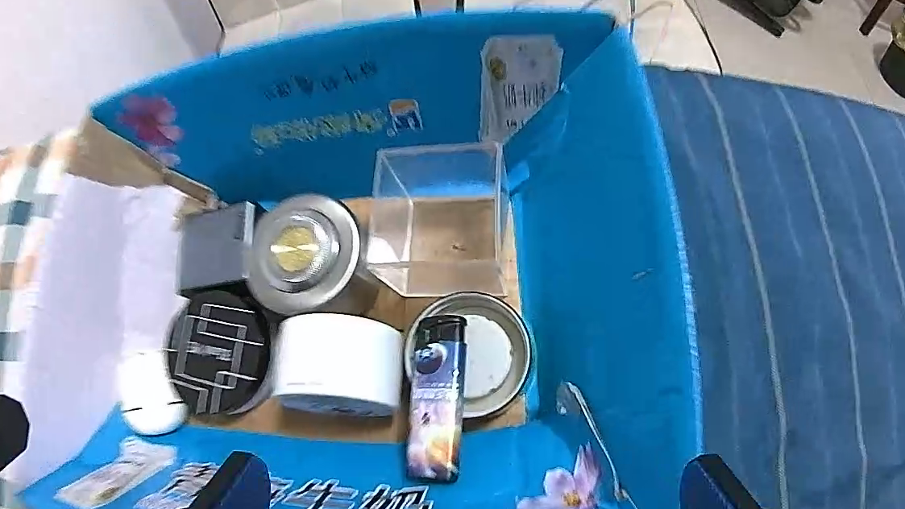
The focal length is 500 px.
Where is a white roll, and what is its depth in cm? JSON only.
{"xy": [335, 364], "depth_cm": 23.2}
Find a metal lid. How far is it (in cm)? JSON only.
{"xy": [499, 353], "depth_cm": 26.3}
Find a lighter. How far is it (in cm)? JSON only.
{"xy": [436, 405], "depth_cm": 24.2}
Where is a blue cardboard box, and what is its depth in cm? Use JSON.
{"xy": [596, 220], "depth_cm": 22.7}
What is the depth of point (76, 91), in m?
0.62
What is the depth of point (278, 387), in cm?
23.3
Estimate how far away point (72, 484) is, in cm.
20.4
